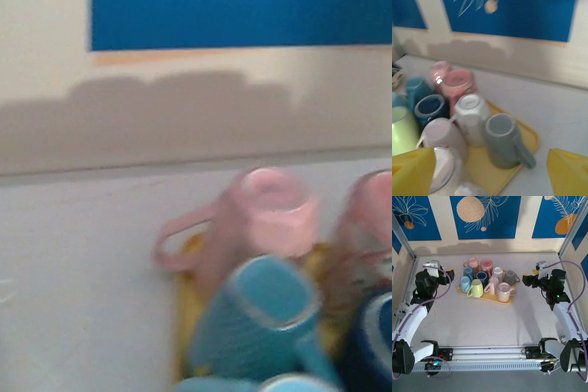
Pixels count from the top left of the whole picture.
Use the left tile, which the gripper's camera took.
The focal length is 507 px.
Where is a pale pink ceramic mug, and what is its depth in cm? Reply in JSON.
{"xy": [262, 224], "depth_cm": 34.2}
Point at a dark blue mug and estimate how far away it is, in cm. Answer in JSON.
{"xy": [384, 339], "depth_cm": 30.2}
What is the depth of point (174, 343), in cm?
38.4
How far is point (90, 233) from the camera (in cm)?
47.0
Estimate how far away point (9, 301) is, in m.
0.41
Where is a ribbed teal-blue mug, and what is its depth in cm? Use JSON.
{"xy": [256, 320], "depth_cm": 28.7}
